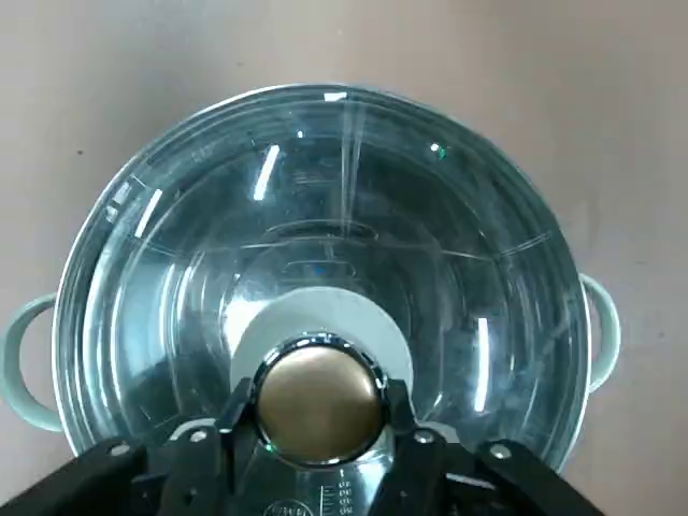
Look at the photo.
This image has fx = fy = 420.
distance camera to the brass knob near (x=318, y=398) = 13.3 centimeters
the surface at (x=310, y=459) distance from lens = 13.3 centimeters
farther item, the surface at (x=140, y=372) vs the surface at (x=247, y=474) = the surface at (x=140, y=372)
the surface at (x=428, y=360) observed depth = 20.4 centimeters
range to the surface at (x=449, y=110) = 33.3 centimeters
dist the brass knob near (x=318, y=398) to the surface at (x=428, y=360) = 8.7 centimeters
